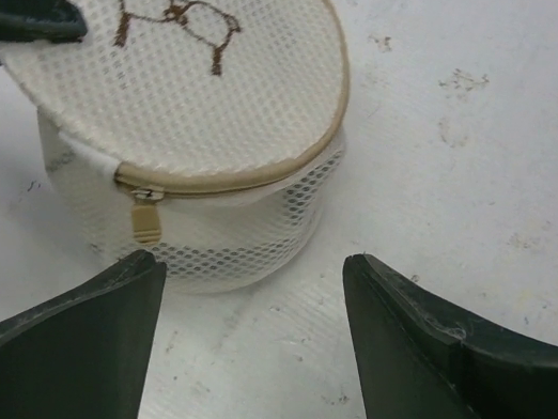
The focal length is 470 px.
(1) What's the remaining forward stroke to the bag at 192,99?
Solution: 5.9 centimeters
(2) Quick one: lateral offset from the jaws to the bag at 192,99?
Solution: Left by 2.2 centimeters
